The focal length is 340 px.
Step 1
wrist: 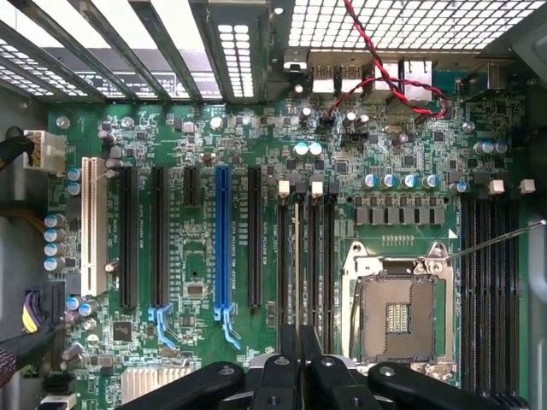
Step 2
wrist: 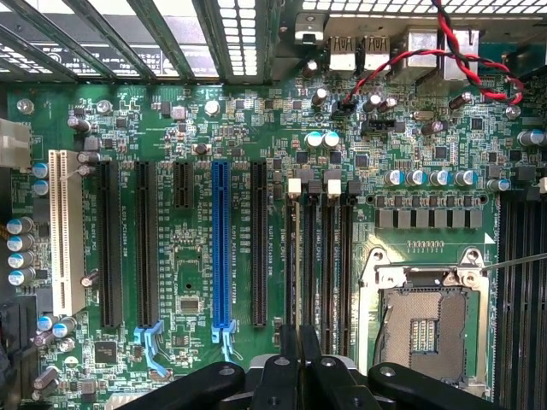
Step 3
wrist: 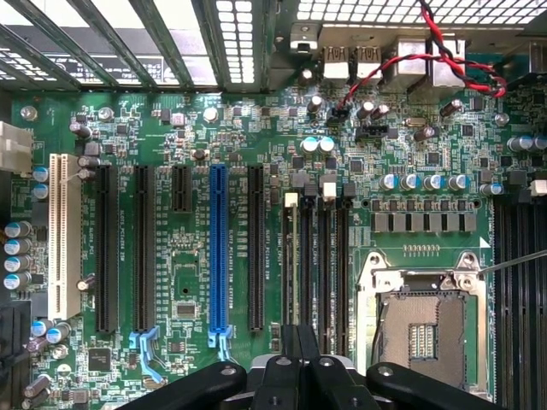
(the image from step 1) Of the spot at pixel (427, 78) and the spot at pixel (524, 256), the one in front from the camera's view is the spot at pixel (427, 78).
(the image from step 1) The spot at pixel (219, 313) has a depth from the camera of 21.0 cm.
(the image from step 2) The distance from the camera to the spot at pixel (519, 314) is 19.6 cm.
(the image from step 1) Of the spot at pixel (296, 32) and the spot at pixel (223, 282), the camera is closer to the spot at pixel (296, 32).
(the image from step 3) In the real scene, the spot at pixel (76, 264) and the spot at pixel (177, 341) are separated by 6.9 cm, point to point.
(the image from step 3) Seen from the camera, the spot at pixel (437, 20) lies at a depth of 15.6 cm.
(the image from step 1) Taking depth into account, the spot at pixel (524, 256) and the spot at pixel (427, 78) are 14.1 cm apart.
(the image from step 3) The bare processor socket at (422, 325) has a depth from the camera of 19.3 cm.
